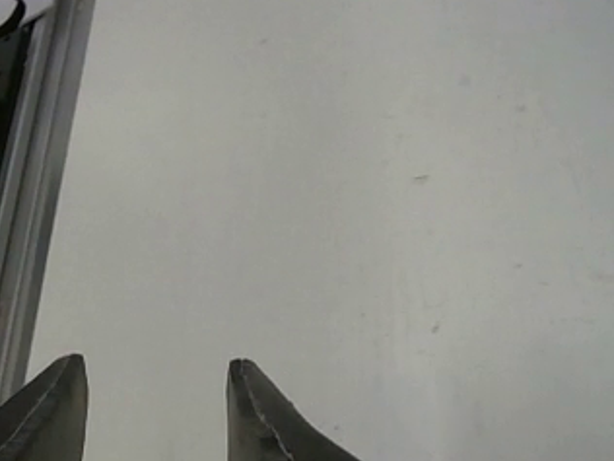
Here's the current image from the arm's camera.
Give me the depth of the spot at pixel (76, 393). 12.9 centimetres.
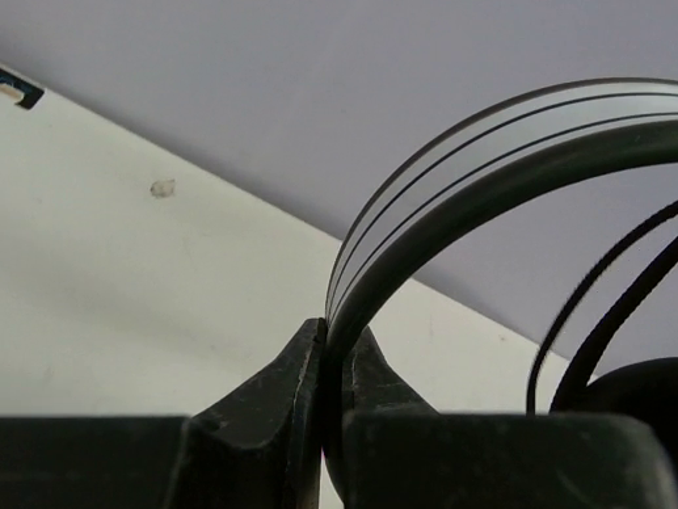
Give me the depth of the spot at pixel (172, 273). 54.0 centimetres.
